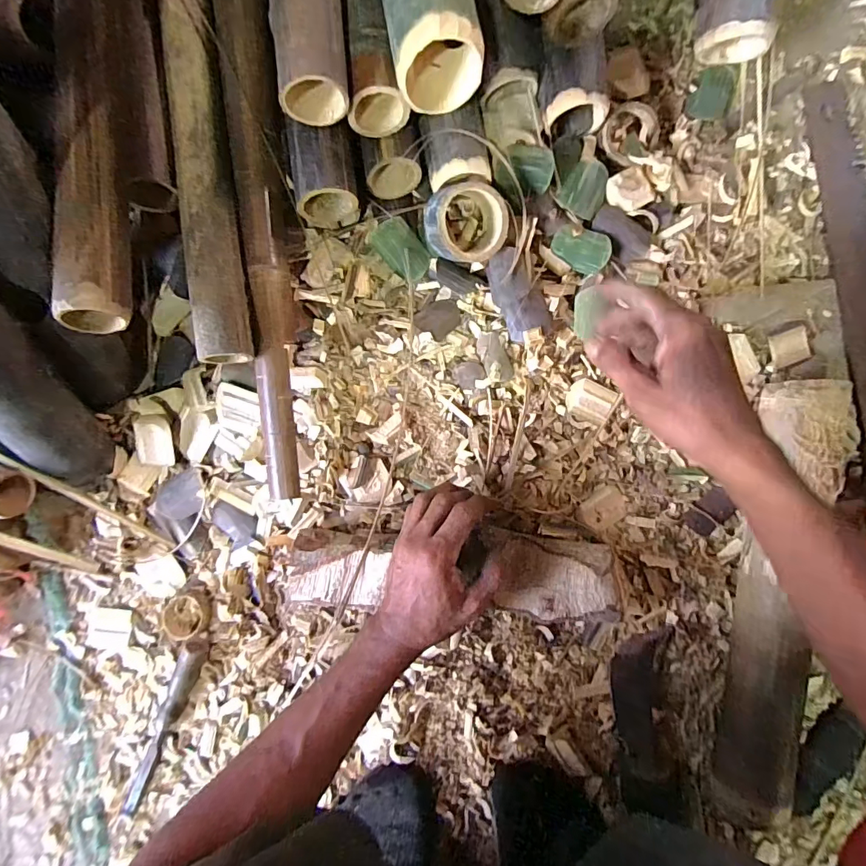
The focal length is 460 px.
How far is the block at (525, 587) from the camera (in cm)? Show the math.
Endpoints: (288, 564), (619, 585)
Physical size ≈ 33.1 cm
Size in pixels = √((619 − 288)² + (585 − 564)²) = 332 px
Depth = focal length × physical size ÷ size in pixels = 460 × 33.1 ÷ 332 = 45.9 cm
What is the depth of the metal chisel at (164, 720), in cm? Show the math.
Endpoints: (198, 639), (131, 816)
Physical size ≈ 21.1 cm
Size in pixels = √((198 − 131)² + (816 − 639)²) = 189 px
Depth = focal length × physical size ÷ size in pixels = 460 × 21.1 ÷ 189 = 51.4 cm
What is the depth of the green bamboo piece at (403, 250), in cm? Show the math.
Endpoints: (378, 223), (424, 278)
Physical size ≈ 7.6 cm
Size in pixels = √((424 − 378)² + (278 − 223)²) = 72 px
Depth = focal length × physical size ÷ size in pixels = 460 × 7.6 ÷ 72 = 48.6 cm
